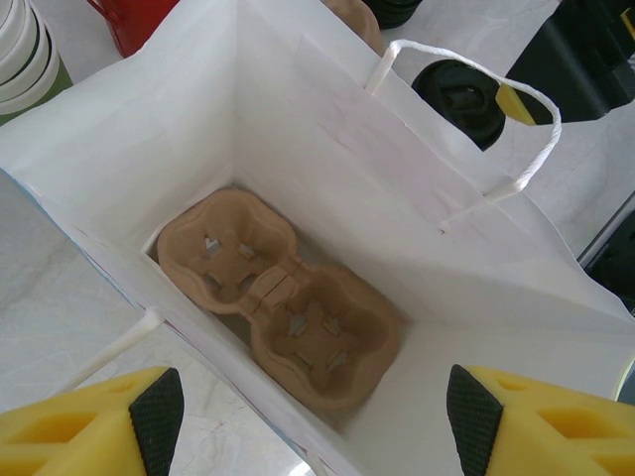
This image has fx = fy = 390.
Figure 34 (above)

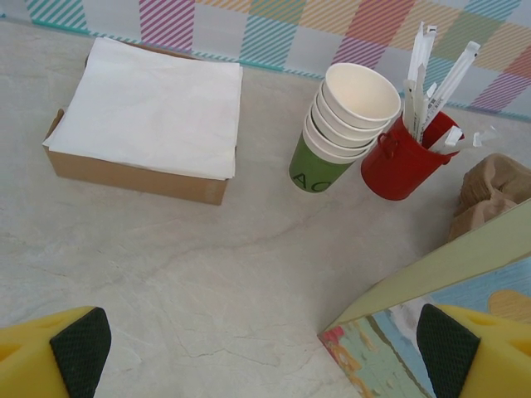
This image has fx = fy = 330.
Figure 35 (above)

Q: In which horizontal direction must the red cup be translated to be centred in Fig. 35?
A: left
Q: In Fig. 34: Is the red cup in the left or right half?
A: left
